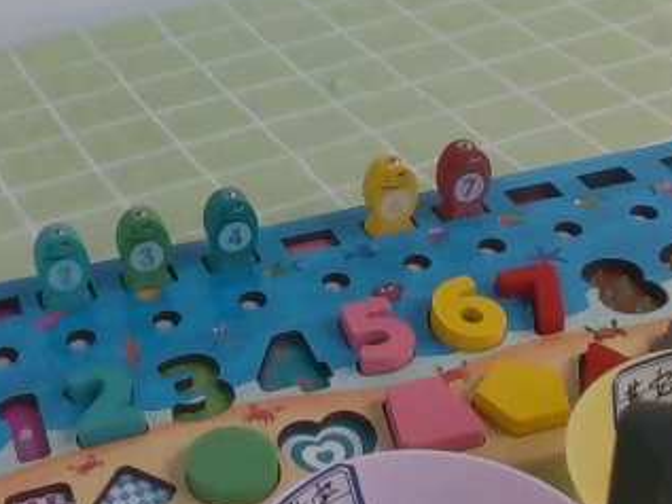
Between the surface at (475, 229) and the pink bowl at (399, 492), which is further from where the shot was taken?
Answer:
I think the surface at (475, 229).
